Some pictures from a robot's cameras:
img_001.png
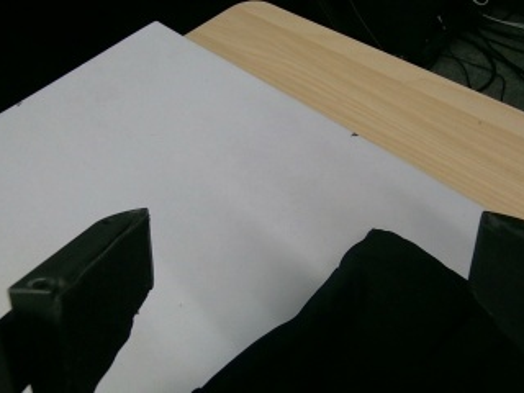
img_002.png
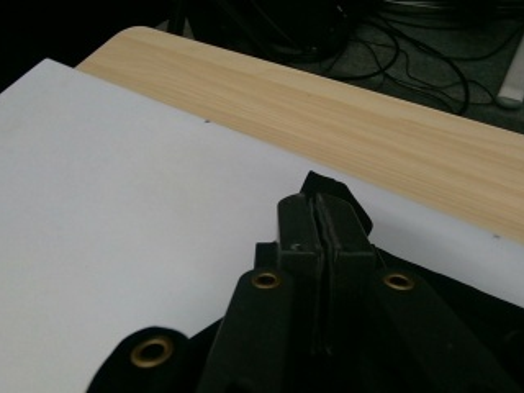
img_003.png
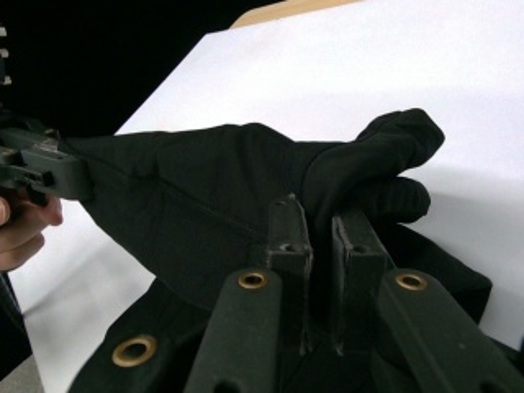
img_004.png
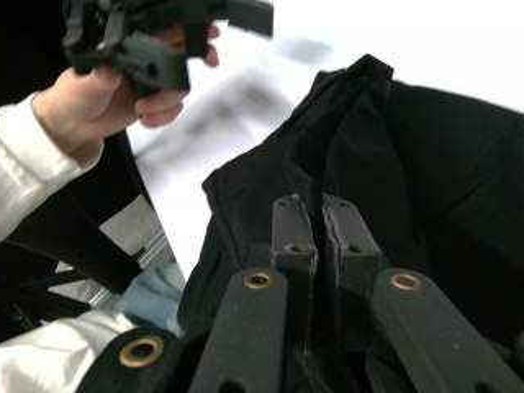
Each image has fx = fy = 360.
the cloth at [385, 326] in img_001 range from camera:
13.0 centimeters
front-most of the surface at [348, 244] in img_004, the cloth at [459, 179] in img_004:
the surface at [348, 244] in img_004
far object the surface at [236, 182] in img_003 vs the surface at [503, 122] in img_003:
the surface at [503, 122] in img_003
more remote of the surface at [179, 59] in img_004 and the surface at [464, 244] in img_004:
the surface at [179, 59] in img_004
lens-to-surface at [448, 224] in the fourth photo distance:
16.5 centimeters
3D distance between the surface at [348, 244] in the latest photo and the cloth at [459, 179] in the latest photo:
12.3 centimeters
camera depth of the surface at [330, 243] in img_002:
8.2 centimeters
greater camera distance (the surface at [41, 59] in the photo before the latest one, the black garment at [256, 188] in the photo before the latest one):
the surface at [41, 59] in the photo before the latest one
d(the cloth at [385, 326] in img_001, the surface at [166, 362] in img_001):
8.9 centimeters
